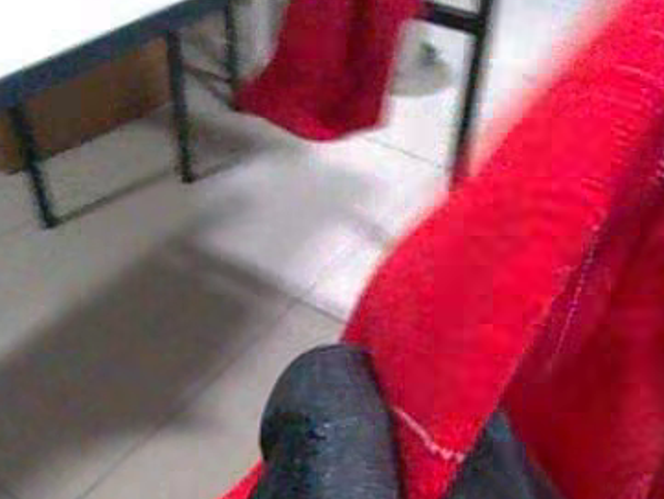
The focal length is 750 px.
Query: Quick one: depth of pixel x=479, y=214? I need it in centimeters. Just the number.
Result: 7.2
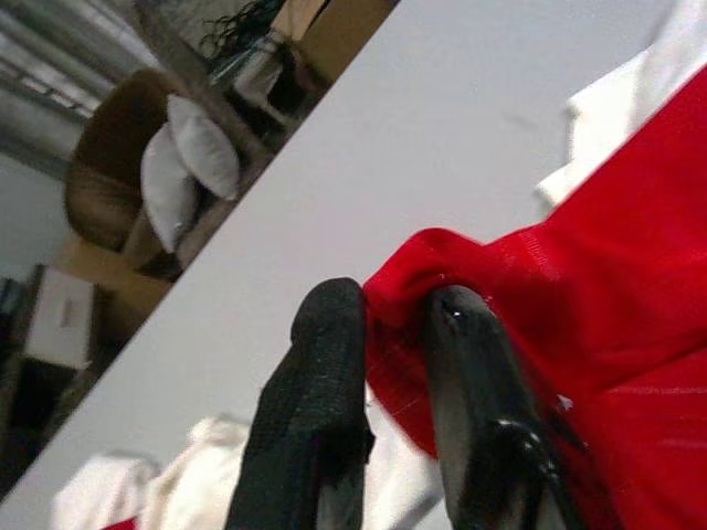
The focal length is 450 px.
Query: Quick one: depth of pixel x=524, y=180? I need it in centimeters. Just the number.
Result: 28.2
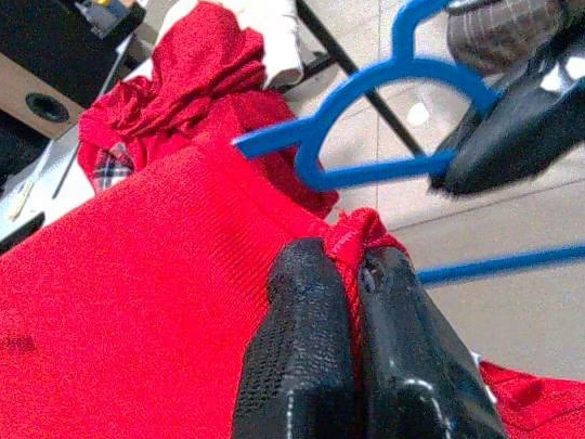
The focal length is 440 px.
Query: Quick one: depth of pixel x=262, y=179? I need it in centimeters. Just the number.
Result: 11.0
